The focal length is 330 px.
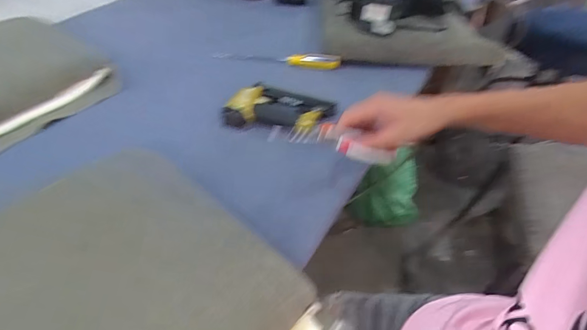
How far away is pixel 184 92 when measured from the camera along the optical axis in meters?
0.741

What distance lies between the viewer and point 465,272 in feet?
4.149

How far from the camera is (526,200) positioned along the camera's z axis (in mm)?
980

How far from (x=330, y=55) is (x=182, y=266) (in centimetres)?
60.2

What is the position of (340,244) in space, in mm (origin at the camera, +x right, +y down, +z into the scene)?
(168, 291, 1255)

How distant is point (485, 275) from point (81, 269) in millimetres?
1310

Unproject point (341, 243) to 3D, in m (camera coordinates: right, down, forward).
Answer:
(0.171, 0.285, 1.259)

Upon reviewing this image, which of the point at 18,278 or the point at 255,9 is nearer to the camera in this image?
the point at 18,278

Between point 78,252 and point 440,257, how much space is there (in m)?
1.250

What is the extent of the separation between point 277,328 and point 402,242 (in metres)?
1.081

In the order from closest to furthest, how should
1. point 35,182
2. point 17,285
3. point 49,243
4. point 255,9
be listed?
point 17,285, point 49,243, point 35,182, point 255,9

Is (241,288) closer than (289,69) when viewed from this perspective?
Yes

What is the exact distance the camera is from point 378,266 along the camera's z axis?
4.091 feet

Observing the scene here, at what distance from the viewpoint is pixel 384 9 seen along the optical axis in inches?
30.31

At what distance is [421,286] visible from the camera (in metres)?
1.235

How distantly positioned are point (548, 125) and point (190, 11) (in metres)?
1.026

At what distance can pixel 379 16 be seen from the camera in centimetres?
77.9

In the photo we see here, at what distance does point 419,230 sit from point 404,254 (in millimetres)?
140

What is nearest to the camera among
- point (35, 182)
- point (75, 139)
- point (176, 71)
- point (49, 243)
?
point (49, 243)

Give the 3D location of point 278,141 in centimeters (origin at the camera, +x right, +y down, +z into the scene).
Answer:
(-2.9, -4.5, 61.2)

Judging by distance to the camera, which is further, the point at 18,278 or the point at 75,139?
the point at 75,139

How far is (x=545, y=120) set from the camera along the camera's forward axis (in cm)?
45.9

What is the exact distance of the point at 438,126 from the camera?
461 mm
